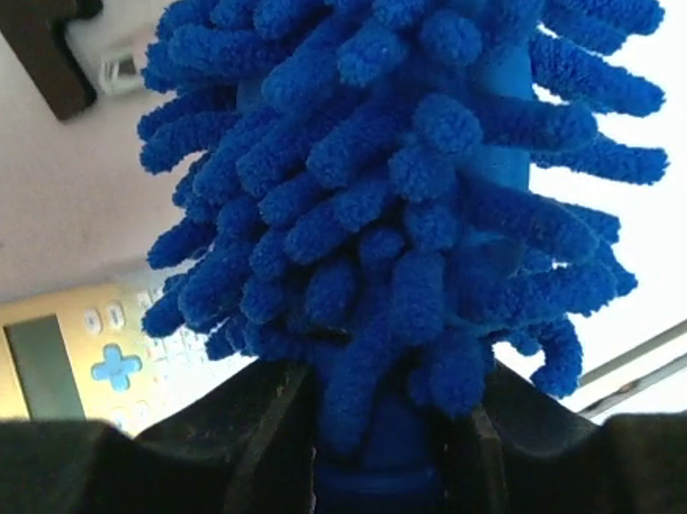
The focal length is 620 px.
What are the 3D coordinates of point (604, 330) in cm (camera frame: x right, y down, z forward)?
(13.6, 3.8, 31.1)

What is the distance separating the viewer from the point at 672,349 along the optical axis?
316 mm

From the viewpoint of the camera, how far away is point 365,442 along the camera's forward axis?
96 millimetres

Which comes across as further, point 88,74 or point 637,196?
point 637,196

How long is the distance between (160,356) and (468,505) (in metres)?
0.23

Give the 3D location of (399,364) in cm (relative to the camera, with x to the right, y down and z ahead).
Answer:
(0.9, 1.7, 9.5)

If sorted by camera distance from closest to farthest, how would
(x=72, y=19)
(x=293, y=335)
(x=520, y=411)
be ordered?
1. (x=520, y=411)
2. (x=293, y=335)
3. (x=72, y=19)

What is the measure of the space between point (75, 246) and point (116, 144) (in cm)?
5.0

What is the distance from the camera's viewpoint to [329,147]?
8.9 cm

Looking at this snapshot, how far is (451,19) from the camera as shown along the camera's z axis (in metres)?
0.08

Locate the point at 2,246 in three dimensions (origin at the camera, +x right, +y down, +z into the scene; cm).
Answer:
(-15.3, -0.5, 28.5)

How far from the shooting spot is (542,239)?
0.09 meters

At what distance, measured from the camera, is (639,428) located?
0.03 meters

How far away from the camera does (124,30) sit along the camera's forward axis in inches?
10.98

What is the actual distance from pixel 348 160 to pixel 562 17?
4.3 cm

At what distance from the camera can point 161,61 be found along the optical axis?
111mm

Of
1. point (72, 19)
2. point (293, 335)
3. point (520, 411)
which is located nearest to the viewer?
point (520, 411)

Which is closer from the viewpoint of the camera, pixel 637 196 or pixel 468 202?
pixel 468 202

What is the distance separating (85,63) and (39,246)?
0.278ft

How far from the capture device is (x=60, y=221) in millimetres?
286

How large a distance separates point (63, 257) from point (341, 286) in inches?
9.11

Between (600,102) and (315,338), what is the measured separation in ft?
0.20

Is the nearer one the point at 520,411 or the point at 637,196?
the point at 520,411
